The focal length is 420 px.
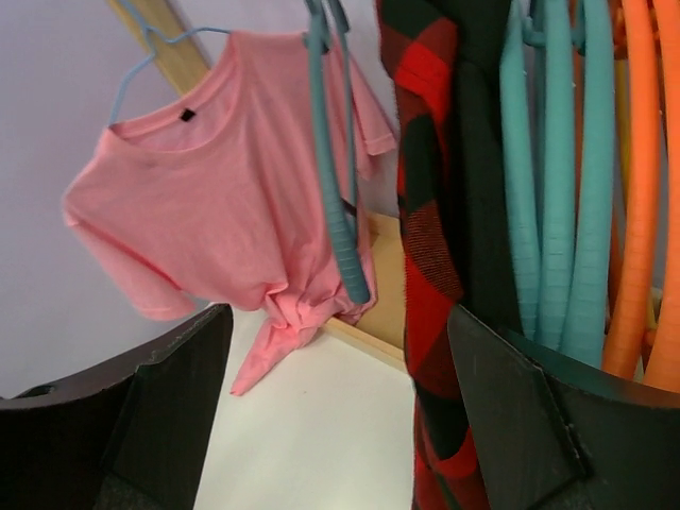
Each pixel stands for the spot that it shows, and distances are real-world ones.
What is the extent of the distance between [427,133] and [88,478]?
0.512ft

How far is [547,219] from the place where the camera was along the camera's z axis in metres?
0.155

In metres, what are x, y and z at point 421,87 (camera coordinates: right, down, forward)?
(0.033, -0.074, 0.179)

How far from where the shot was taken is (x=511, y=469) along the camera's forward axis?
9.6cm

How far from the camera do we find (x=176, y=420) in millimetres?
101

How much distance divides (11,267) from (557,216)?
2.398 ft

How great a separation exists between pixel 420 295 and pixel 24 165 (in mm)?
661

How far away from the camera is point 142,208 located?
52.7cm

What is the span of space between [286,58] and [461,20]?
380mm

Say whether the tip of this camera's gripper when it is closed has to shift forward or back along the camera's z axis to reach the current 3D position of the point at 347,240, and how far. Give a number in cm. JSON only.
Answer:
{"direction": "forward", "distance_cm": 9.9}

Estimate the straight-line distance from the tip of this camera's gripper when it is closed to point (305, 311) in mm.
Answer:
562

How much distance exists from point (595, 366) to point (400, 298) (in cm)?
57.9

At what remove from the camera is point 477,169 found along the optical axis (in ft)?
0.545

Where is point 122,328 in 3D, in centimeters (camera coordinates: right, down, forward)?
(-41.7, 13.0, 77.7)

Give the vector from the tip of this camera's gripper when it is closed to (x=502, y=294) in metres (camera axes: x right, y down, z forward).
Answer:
(0.060, -0.006, 0.005)

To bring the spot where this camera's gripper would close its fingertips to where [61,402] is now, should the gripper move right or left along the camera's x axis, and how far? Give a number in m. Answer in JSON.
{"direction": "left", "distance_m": 0.044}

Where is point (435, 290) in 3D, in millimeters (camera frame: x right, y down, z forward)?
(34, 12, 157)

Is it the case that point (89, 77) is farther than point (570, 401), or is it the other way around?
point (89, 77)

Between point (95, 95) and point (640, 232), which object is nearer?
point (640, 232)

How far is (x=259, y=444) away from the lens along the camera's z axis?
0.640 m

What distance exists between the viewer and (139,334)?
0.809 m

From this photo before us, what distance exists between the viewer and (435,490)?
10.07 inches

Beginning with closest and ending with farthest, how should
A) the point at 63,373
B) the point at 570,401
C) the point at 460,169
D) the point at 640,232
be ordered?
the point at 570,401 → the point at 640,232 → the point at 460,169 → the point at 63,373

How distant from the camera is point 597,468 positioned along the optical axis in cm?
6.4

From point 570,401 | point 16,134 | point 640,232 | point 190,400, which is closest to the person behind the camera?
point 570,401

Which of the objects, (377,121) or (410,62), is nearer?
(410,62)

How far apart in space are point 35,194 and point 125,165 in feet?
0.761
